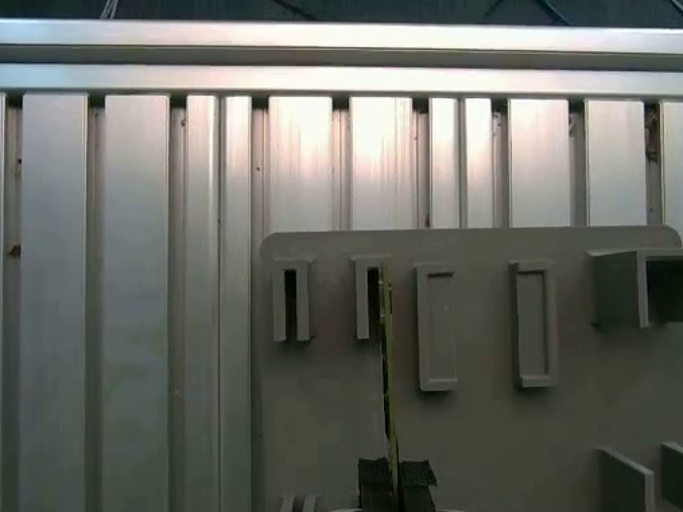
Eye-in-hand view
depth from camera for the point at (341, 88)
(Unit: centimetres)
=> about 26.8 cm
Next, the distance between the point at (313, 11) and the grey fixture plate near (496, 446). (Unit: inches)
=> about 42.2 in
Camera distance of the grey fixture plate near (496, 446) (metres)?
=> about 0.249 m
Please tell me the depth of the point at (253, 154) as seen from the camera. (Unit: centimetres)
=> about 26.8 cm
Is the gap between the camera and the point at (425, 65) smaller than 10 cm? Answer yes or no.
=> no
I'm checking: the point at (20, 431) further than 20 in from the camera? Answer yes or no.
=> no
